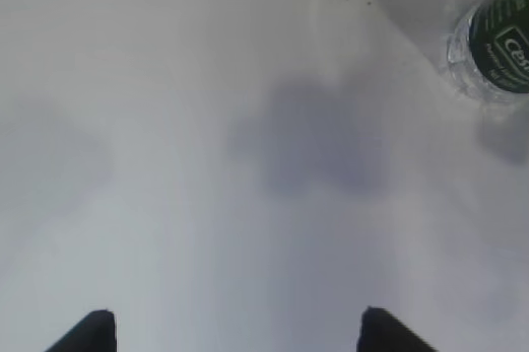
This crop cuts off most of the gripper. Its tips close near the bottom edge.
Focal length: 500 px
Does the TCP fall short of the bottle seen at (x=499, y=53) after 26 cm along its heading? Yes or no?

No.

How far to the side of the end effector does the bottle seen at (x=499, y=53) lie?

Lining my fingers up with the bottle seen at (x=499, y=53) takes a sideways move of 13.2 cm right.

